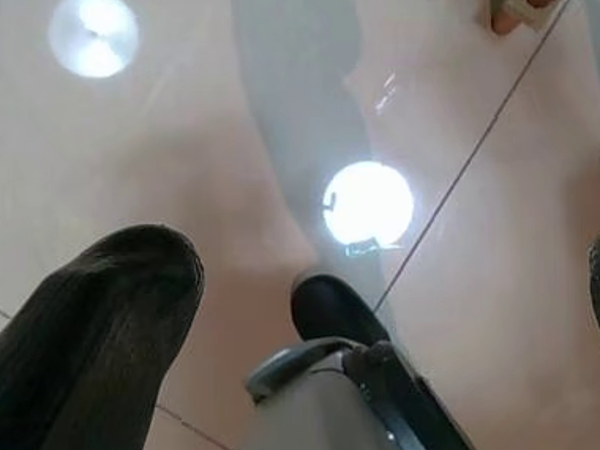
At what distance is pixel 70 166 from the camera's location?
0.645 meters

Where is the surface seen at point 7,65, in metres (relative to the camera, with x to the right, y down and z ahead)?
(-0.288, -0.157, 0.636)

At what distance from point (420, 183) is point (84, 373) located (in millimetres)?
594

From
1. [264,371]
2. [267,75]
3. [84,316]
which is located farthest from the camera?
[267,75]

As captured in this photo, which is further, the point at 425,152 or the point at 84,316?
the point at 425,152

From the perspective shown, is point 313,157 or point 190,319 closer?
point 190,319

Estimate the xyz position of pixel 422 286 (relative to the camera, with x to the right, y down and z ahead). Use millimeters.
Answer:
(124, 64, 650)

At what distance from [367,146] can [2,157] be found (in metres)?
0.361

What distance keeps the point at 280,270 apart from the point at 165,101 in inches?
8.04

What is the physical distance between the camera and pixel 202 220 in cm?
64.9

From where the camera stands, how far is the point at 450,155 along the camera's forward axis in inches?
25.09

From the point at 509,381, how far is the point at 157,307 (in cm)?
63.3

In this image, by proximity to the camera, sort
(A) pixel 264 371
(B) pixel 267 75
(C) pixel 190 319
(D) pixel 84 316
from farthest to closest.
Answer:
(B) pixel 267 75, (A) pixel 264 371, (C) pixel 190 319, (D) pixel 84 316

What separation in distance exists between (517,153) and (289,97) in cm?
23.7

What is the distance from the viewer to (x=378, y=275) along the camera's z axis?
65.0 cm

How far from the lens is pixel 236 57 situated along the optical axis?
2.073 ft

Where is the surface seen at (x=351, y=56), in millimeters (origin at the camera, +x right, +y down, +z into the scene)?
(50, -168, 629)

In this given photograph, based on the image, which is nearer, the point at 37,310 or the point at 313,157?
the point at 37,310

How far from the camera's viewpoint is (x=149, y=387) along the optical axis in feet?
0.293

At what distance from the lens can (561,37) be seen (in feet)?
2.037

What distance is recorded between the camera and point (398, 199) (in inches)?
25.32

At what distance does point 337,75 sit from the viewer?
2.073 ft

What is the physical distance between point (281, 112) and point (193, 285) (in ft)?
1.806
